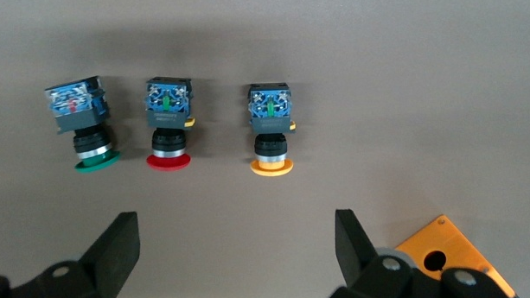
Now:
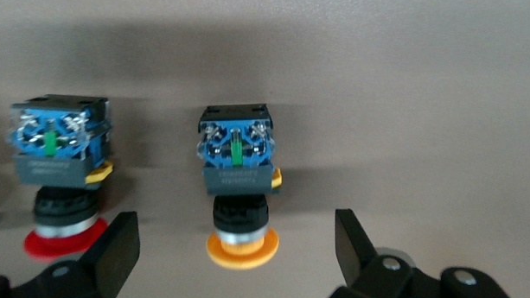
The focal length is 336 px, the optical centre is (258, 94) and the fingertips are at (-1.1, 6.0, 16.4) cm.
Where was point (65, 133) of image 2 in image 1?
[174, 97]
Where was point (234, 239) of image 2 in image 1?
[267, 159]
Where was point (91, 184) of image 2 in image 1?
[186, 127]
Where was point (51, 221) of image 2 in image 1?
[163, 148]
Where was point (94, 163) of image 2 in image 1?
[187, 116]
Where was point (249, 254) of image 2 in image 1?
[275, 169]
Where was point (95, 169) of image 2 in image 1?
[188, 119]
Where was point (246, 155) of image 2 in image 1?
[276, 110]
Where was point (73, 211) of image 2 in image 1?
[175, 143]
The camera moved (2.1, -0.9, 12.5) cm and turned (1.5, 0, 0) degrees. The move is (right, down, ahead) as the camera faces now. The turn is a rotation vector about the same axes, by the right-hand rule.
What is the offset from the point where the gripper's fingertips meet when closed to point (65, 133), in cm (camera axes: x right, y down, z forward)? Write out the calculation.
In image 1: (174, 97)
Lens distortion: small
With the camera's turn undone = (174, 97) rotated by (-1.5, 0, 0) degrees = (174, 106)
Parallax in x = 174 − 65 = 109 px
Pixels from centre = 174 − 258 = -84 px
Depth = (focal length × move right − pixels from centre × move ahead) / parallax = (336 × 2.1 − (-84) × 12.5) / 109 = (705.6 − (-1050)) / 109 = 1755.6 / 109 = 16.1 cm
Right of the camera ≈ -9.4 cm
Down from the camera ≈ 1.9 cm
Offset = (right, down, depth) − fingertips = (-9.4, 1.9, 16.1) − (-1.1, 6.0, 16.4) = (-8.3, -4.1, -0.3) cm
If I closed now, would that point be between the fingertips? no
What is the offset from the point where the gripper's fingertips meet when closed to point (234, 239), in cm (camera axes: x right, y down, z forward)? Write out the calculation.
In image 1: (267, 159)
Lens distortion: small
With the camera's turn undone = (267, 159) rotated by (-1.5, 0, 0) degrees = (267, 168)
Parallax in y = 168 − 239 = -71 px
Pixels from centre = 168 − 94 = 74 px
Depth = (focal length × move down − pixels from centre × move ahead) / parallax = (336 × (-0.9) − 74 × 12.5) / (-71) = (-302.4 − 925) / (-71) = -1227.4 / (-71) = 17.3 cm
Right of the camera = (x − centre x) × depth / focal length = (234 − 258) × 17.3 / 336 = -1.2 cm
Down from the camera = (y − centre y) × depth / focal length = (239 − 94) × 17.3 / 336 = 7.5 cm
Offset = (right, down, depth) − fingertips = (-1.2, 7.5, 17.3) − (-1.1, 6.0, 16.4) = (-0.1, 1.5, 0.9) cm
If I closed now, would that point be between the fingertips? maybe
